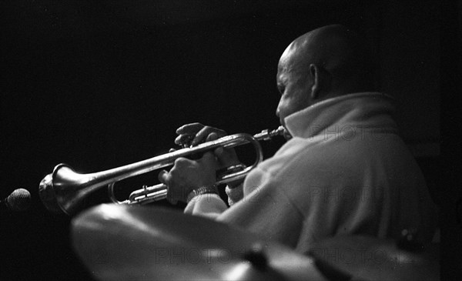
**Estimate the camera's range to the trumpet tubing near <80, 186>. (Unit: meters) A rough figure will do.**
Close to 1.9 m.

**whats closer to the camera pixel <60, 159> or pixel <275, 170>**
Pixel <275, 170> sits closer.

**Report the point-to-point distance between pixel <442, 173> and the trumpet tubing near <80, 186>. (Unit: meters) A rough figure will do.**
Roughly 0.7 m.

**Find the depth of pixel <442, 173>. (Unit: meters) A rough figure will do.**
I'd estimate 1.6 m.

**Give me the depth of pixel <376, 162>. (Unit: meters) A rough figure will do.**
Estimated at 1.7 m.

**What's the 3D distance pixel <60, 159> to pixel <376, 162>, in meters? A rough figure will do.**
Close to 0.6 m.

